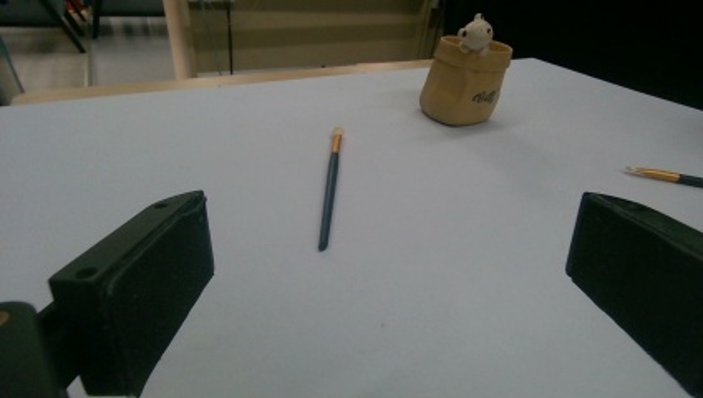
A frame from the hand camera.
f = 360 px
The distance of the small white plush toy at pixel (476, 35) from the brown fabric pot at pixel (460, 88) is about 5.1 cm.
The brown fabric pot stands 7.5 cm high.
